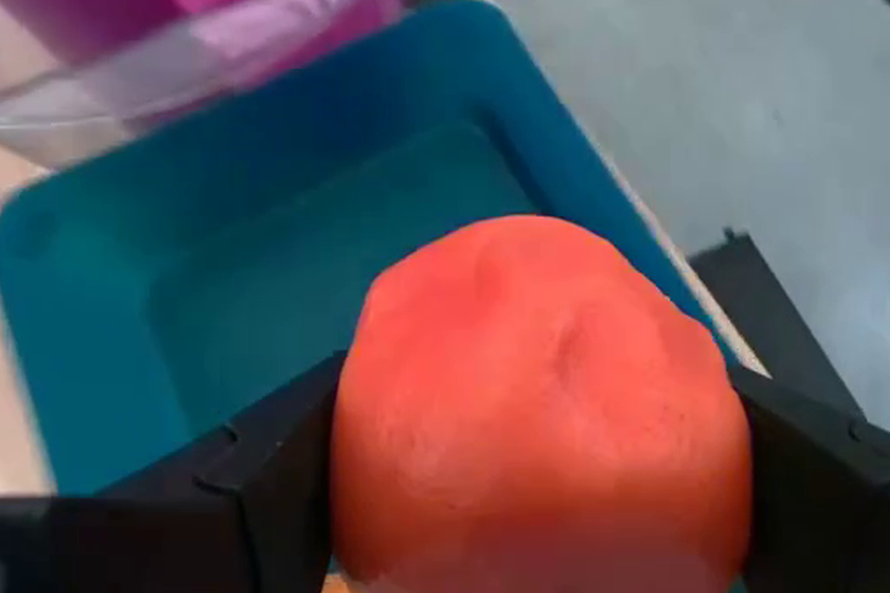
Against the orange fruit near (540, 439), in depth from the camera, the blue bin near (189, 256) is farther.
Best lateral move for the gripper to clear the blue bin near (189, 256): right.
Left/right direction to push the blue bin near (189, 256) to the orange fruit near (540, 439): right.
